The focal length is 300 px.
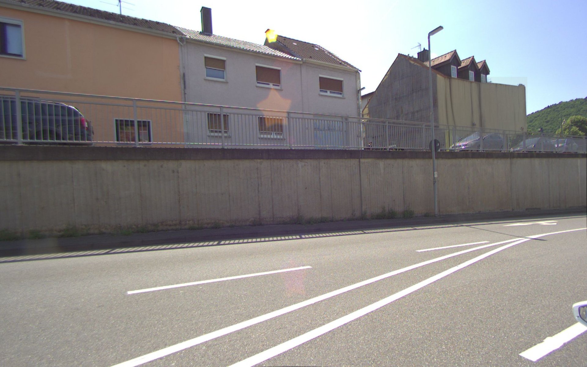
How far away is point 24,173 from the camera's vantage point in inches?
279

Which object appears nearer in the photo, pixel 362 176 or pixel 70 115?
pixel 70 115

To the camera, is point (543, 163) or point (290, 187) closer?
point (290, 187)

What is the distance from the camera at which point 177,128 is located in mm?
15600

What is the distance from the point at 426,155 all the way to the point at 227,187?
986cm

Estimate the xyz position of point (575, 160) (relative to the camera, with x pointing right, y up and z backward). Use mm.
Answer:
(21793, 1909, -23477)

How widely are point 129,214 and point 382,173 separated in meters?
9.61

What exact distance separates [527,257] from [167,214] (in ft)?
29.0

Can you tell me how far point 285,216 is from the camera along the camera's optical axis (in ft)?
34.7

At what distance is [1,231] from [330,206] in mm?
9277

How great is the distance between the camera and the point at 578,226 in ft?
37.4

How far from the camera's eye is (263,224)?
9.72 meters

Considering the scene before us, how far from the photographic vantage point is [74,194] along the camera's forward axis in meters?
7.55

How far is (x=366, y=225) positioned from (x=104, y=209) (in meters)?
8.20

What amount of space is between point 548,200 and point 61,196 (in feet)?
88.4

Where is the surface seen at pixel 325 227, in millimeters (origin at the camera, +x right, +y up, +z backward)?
(990, -1333, -10084)

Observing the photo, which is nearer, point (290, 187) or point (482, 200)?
point (290, 187)

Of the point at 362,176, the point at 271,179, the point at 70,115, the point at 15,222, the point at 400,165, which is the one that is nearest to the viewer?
the point at 15,222

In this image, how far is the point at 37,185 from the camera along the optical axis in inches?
284

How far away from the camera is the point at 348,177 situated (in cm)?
1203

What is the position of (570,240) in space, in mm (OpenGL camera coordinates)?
(7725, -1474, -8482)

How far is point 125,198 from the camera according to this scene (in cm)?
813

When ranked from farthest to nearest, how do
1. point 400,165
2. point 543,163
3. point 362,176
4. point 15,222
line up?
point 543,163
point 400,165
point 362,176
point 15,222
